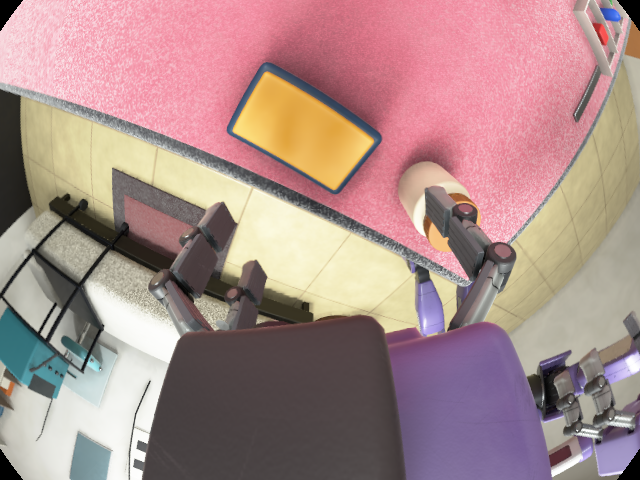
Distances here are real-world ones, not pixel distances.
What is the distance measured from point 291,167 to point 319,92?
0.282 feet

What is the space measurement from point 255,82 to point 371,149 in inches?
5.43

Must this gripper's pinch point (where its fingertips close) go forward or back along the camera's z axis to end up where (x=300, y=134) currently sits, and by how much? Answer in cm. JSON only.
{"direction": "forward", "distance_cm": 5.6}

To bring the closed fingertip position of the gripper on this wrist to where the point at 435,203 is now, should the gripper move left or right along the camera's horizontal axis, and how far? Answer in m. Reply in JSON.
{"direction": "right", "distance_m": 0.060}

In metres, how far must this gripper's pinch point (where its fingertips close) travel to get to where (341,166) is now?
0.101

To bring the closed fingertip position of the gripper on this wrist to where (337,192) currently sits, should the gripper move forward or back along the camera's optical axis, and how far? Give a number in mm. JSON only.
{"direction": "forward", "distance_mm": 105}

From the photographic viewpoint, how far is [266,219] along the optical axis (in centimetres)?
125.2

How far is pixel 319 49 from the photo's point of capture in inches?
7.33

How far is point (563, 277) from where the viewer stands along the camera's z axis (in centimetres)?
171.8

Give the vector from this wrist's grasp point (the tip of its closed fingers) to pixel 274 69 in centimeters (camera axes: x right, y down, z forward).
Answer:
(-5.2, -15.0, 2.1)

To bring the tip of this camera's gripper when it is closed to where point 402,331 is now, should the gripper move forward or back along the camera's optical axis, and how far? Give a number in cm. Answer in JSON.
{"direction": "back", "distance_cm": 10.4}

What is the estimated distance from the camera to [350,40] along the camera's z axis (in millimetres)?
179

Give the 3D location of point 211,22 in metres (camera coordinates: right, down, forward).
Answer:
(-0.122, -0.244, 0.154)

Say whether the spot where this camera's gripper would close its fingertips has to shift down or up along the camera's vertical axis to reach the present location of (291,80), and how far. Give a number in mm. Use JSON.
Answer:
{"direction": "up", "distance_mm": 140}

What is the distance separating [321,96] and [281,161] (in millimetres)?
81

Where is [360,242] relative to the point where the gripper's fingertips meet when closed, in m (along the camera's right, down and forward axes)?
(0.232, 0.027, 1.199)

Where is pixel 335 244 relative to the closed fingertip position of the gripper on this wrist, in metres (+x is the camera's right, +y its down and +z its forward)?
(0.083, 0.039, 1.209)

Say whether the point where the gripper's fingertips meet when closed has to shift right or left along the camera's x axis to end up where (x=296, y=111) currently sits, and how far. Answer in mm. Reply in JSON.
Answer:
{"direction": "left", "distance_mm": 31}

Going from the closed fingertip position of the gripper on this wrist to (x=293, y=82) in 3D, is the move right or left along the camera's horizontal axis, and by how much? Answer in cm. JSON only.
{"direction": "left", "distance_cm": 3.4}

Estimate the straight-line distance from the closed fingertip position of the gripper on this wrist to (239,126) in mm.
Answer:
143
